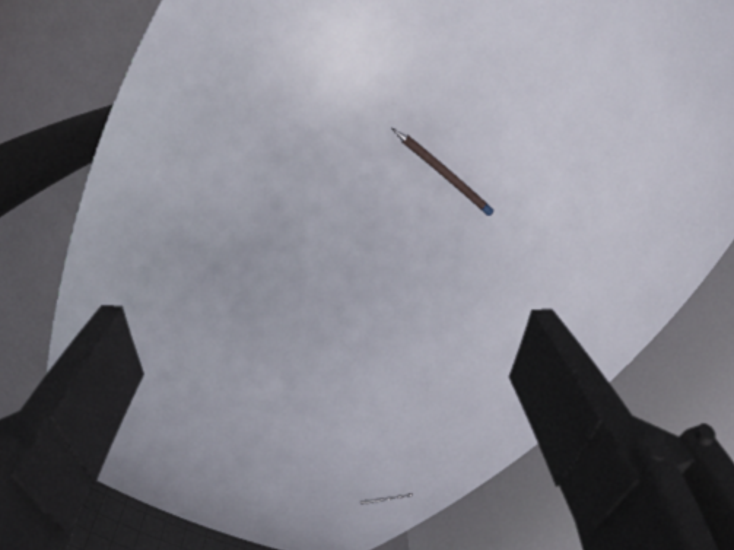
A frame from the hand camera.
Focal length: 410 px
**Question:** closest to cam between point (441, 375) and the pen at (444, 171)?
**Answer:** The pen at (444, 171) is nearer the lens.

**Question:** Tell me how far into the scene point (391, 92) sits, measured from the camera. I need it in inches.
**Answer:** I'd estimate 9.8 inches.

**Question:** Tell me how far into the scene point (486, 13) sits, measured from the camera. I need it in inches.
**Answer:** 8.8 inches, roughly.

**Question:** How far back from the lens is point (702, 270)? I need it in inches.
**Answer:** Maybe 13.4 inches.

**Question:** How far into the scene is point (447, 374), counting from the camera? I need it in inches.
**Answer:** It's about 14.8 inches away.

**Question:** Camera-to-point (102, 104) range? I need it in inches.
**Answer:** About 38.6 inches.

